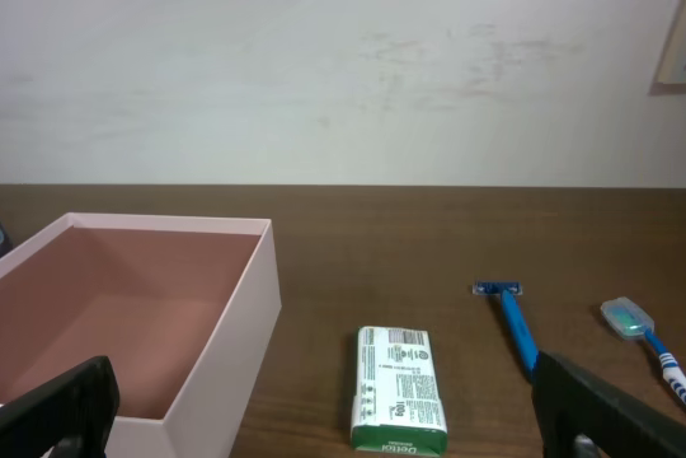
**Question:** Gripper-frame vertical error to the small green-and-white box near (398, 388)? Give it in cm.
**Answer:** down: 13.3

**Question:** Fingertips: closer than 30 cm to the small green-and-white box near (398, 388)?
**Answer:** yes

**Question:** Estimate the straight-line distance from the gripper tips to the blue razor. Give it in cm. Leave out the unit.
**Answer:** 29.8

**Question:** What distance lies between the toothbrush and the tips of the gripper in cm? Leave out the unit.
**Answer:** 33.6

